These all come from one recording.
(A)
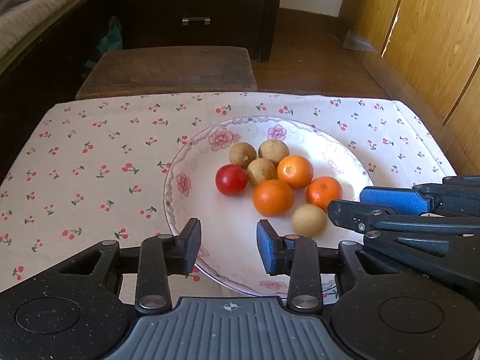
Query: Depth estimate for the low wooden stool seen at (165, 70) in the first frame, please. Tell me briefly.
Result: Maybe 381 millimetres.
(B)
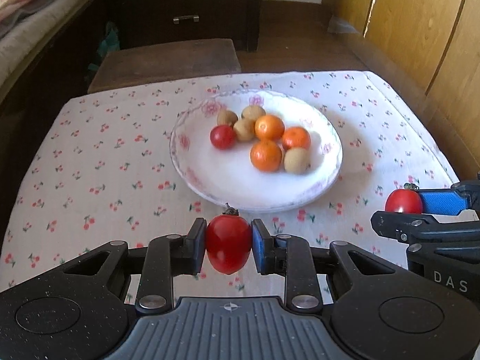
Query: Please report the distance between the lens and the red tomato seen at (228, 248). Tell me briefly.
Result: It's about 136 millimetres away.
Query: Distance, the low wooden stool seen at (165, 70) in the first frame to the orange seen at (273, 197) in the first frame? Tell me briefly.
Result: Around 284 millimetres, point to point.
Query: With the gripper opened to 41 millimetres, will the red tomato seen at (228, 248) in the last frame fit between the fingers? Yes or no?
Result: Yes
